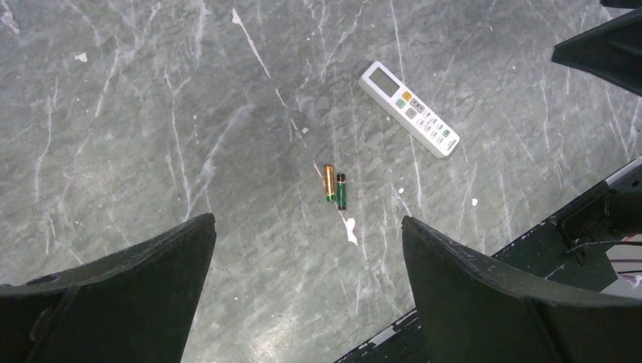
From this photo, how wide is the white remote control?
My estimate is 1.5 in.
How far back from the lens is the gold battery?
Depth: 15.3 in.
Guess how far the white remote control is from the lens.
About 16.1 in.
The length of the white remote control is what?
About 5.8 in, I think.
